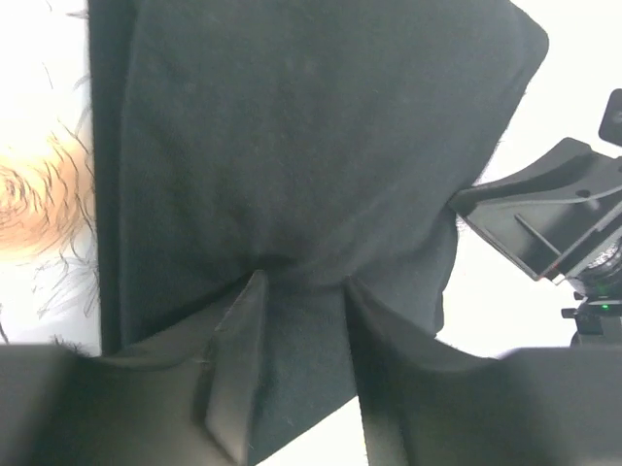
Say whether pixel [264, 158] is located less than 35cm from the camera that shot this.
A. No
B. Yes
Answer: B
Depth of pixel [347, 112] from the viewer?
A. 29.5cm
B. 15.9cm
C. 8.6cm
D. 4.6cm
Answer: B
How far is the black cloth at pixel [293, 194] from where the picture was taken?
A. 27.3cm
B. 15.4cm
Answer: B
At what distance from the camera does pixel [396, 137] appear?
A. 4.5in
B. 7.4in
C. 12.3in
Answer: B
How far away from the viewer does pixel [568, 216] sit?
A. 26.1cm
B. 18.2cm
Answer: A
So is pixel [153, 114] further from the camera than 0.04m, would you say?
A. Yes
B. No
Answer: A
